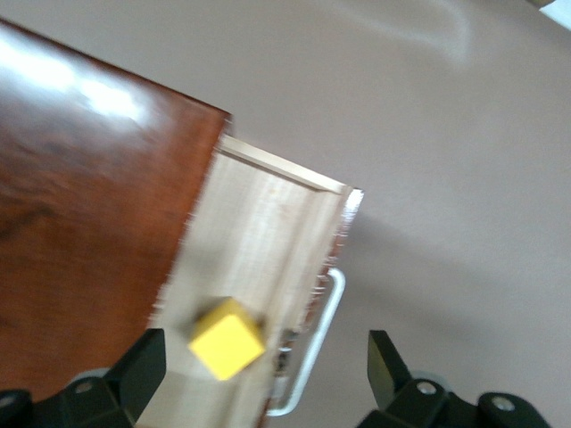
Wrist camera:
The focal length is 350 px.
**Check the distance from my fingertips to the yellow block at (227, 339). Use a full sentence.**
The gap from the gripper tips to the yellow block at (227, 339) is around 0.178 m.

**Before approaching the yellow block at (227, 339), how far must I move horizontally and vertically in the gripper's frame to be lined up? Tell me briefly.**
Go 0.047 m to the left and 0.067 m down.

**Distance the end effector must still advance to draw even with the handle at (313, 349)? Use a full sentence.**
Depth-wise, along the approach, the handle at (313, 349) lies in front of the fingers by 0.188 m.

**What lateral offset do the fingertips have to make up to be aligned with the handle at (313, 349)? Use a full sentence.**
To be in line with the handle at (313, 349), the fingertips should slide 0.036 m to the right.

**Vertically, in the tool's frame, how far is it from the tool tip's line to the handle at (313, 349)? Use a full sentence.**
Viewed through the wrist-mounted camera, the handle at (313, 349) is displaced vertically from the gripper's boresight by 0.091 m down.

